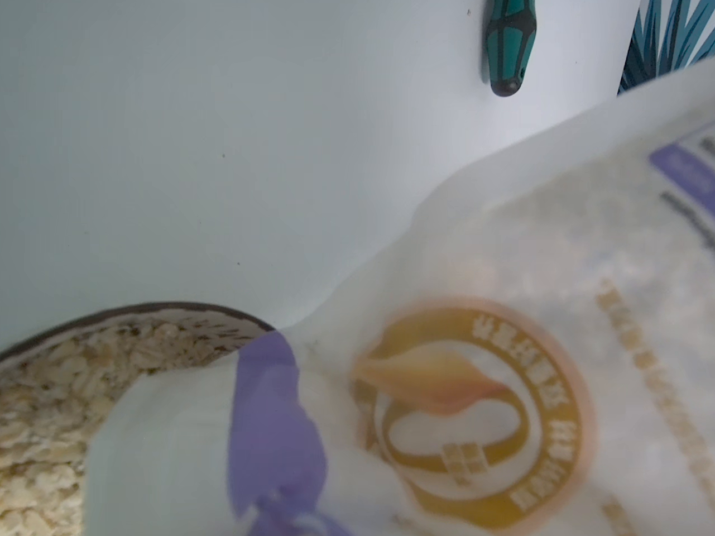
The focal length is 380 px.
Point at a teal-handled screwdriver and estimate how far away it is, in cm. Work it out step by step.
Position in the image: (512, 26)
Edge pixels: (488, 26), (535, 34)
Size in the image = sqrt((535 - 488)^2 + (34 - 26)^2) = 48 px
True size: about 2.9 cm
Distance = focal length * true size / size in the image = 380 * 2.9 / 48 = 23.0 cm
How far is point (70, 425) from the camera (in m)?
0.099
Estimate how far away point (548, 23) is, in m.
0.315
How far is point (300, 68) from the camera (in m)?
0.159
